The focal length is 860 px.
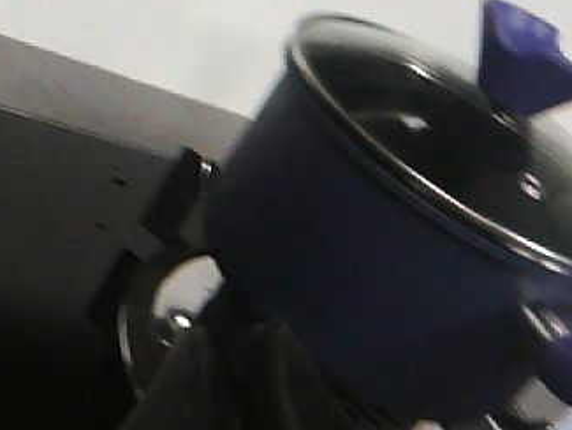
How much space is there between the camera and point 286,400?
0.092 m

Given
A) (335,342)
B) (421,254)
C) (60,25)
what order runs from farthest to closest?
1. (60,25)
2. (335,342)
3. (421,254)

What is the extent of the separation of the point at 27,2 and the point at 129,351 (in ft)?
0.873

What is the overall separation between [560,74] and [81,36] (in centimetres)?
33.5

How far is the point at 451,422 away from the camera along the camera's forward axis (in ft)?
1.067

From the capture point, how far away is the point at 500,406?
12.99 inches

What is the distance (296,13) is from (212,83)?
0.251 feet

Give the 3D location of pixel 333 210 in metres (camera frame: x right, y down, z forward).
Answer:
(0.016, -0.002, 0.296)

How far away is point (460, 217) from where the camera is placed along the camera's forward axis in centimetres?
27.7

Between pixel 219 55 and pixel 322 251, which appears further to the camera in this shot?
pixel 219 55

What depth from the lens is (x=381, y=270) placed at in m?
0.293

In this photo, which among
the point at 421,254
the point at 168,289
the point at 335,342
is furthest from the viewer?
the point at 168,289

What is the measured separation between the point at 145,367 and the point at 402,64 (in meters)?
0.163

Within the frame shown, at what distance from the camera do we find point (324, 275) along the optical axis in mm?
303

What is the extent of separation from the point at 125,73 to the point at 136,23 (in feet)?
0.121

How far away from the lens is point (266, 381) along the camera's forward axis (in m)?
0.097

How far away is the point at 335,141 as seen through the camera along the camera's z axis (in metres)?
0.291

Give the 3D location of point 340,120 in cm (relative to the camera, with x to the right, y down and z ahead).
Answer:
(1.8, -3.2, 29.0)

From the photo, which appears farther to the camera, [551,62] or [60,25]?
[60,25]

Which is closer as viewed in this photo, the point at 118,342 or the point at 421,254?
the point at 421,254

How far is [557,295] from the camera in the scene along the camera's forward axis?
29.2 centimetres

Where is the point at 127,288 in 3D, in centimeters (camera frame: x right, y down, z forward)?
(-7.2, 3.3, 39.6)

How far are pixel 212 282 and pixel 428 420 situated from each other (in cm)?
14.2
